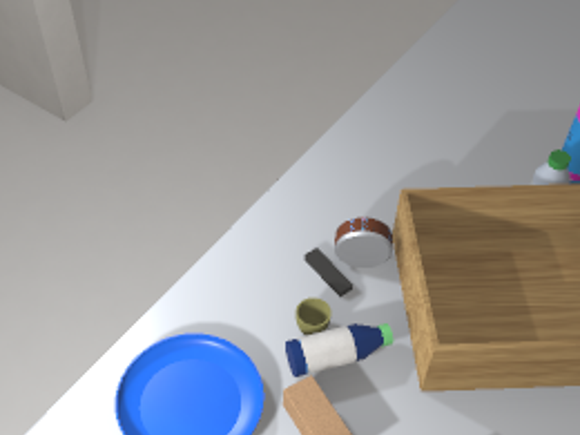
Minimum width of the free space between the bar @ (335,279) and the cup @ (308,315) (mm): 46
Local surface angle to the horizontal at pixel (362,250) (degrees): 90
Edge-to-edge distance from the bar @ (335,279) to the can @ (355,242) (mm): 12
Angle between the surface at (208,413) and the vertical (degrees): 90
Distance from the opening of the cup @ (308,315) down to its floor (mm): 35
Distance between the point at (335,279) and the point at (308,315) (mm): 73
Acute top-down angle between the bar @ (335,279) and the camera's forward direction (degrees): 38
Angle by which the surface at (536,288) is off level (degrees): 0
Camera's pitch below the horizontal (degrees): 49
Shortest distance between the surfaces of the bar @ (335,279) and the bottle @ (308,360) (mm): 70
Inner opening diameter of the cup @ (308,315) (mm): 44
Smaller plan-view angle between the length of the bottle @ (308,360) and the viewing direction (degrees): 71
